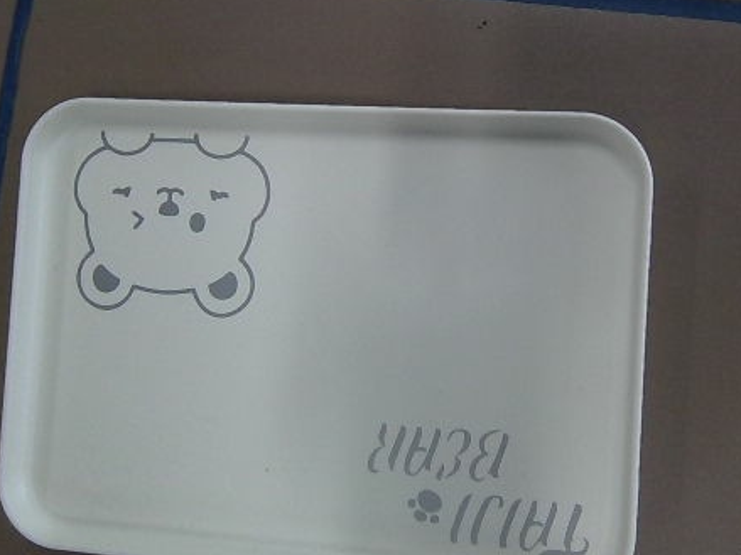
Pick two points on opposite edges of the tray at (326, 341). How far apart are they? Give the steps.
Physical size ≈ 31.2 cm
Opposite edges: (10, 332), (642, 362)
Size in the image = sqrt((642 - 10)^2 + (362 - 332)^2) = 633 px
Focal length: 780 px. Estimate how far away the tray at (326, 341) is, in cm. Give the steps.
Distance = focal length * physical size / size in the image = 780 * 31.2 / 633 = 38.4 cm
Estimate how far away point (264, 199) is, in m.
0.39
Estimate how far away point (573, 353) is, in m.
0.36
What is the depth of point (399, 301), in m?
0.38
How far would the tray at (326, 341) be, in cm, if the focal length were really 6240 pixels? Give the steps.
Distance = focal length * physical size / size in the image = 6240 * 31.2 / 633 = 307.6 cm
